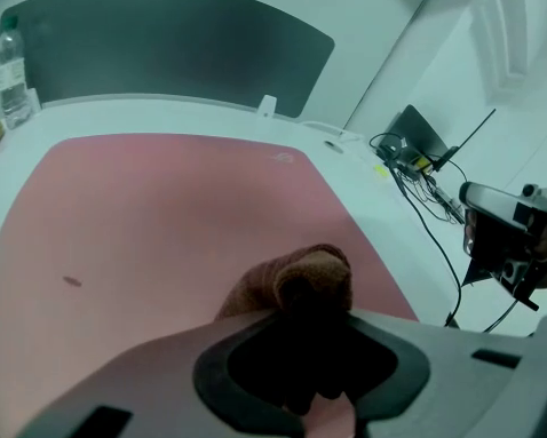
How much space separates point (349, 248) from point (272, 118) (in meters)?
0.409

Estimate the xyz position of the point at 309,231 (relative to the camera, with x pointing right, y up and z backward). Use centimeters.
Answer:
(4.2, -1.5, -20.0)

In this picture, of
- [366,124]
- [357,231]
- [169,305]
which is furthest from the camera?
[366,124]

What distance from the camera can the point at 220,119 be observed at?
33.6 centimetres

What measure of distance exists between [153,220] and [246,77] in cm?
38.0

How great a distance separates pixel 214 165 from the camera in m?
0.230

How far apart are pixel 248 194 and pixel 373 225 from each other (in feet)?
0.671

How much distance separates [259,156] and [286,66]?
270 mm

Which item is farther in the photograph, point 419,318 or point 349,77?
point 349,77

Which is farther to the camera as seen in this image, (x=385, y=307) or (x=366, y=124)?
(x=366, y=124)

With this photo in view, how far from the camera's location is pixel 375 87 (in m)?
0.619

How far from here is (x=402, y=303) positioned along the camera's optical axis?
16.3 cm

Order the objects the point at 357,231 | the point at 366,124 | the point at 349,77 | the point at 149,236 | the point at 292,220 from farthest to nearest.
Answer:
the point at 366,124 > the point at 349,77 > the point at 357,231 > the point at 292,220 > the point at 149,236

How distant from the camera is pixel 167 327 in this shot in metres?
0.102

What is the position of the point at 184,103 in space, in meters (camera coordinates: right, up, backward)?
(-0.210, 0.259, -0.345)

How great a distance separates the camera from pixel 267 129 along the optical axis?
0.372m

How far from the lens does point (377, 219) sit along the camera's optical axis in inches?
10.79

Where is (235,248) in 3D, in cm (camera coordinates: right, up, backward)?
(-3.5, -2.7, -15.9)

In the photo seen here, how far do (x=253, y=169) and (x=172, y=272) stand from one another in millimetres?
173

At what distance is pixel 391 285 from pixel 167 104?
527mm

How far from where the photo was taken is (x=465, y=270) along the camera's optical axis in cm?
28.1

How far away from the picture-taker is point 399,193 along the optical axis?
41.8 centimetres
